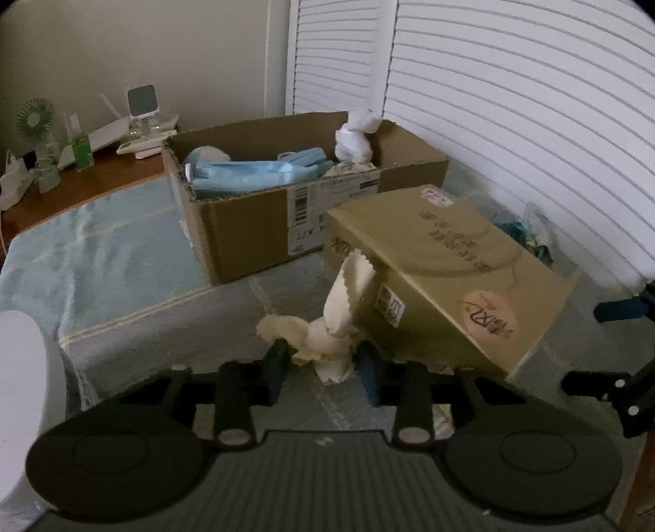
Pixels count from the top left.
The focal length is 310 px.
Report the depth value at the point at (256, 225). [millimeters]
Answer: 183mm
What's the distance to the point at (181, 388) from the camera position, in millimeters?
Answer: 78mm
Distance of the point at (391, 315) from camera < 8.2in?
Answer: Yes
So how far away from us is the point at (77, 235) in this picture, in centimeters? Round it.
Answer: 23cm
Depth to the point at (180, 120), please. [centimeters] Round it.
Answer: 72cm
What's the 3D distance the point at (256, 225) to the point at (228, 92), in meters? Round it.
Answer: 0.79m
